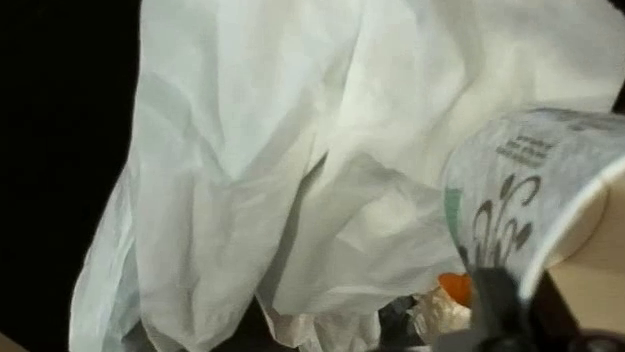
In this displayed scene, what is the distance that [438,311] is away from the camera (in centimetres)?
39.8

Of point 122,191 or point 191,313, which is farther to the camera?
point 122,191

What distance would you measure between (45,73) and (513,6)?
0.346 m

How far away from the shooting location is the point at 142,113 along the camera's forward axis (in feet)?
0.840

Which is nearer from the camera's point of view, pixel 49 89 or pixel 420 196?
pixel 420 196

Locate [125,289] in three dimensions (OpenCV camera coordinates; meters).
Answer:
(-0.069, 0.042, 0.275)

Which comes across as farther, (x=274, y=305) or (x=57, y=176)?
(x=57, y=176)

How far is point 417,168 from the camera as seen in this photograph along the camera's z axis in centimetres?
25.9

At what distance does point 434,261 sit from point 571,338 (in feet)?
0.520

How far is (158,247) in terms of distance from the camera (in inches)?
10.13

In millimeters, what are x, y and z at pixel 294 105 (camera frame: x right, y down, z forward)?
(-6, -23, 251)

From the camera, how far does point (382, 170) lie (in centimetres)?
25.9

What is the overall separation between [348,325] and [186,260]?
0.168 metres

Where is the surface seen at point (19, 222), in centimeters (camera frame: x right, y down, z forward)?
(-21.2, 3.5, 55.3)

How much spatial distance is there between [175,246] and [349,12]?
100 mm

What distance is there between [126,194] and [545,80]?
174mm

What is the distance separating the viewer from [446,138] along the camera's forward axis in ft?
0.843

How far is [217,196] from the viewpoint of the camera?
0.255m

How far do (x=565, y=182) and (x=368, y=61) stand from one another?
0.359 feet

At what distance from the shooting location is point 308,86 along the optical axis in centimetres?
25.1

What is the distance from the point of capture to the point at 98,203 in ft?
1.833

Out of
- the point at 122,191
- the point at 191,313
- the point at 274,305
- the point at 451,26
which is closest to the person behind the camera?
the point at 451,26

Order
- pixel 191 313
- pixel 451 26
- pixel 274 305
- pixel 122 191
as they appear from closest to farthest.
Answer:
pixel 451 26
pixel 191 313
pixel 274 305
pixel 122 191
